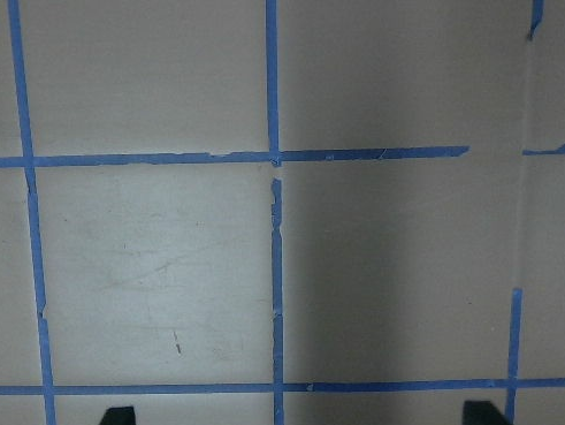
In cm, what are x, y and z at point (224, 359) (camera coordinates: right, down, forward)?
(-6.0, 15.2, 54.7)

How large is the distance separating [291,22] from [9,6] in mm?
263

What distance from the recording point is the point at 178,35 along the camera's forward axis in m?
0.497

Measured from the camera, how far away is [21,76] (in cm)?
49.7

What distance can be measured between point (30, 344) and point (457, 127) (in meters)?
0.479

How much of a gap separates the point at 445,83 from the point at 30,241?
0.432m

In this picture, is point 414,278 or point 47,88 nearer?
point 47,88

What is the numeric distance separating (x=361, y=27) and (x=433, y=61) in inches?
2.93

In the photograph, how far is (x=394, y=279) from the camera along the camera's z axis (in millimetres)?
540

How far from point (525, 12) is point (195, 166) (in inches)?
13.32

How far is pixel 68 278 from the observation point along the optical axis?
528 millimetres

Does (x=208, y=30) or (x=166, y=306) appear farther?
(x=166, y=306)

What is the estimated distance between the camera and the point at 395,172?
52.4cm

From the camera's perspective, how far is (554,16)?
508 millimetres

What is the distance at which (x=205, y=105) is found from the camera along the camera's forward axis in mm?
508

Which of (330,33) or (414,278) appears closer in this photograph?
(330,33)

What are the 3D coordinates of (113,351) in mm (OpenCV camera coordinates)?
(-175, 144, 541)

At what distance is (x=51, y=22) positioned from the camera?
491mm

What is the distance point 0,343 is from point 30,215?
14.0cm

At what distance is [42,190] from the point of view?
1.686ft

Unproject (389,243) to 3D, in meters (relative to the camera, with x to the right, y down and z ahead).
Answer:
(0.106, 0.031, 0.535)
